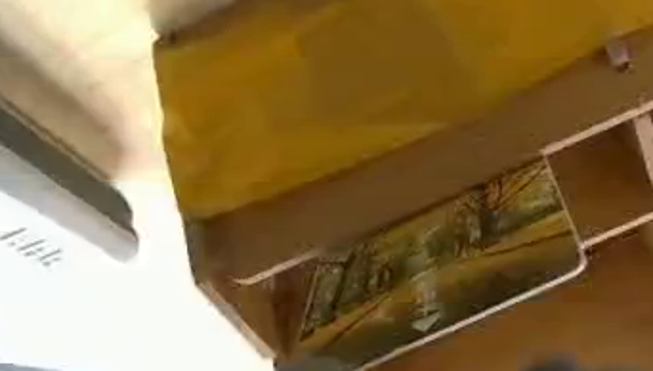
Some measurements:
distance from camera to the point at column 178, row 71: 22 cm
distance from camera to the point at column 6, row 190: 23 cm
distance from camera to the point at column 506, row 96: 18 cm
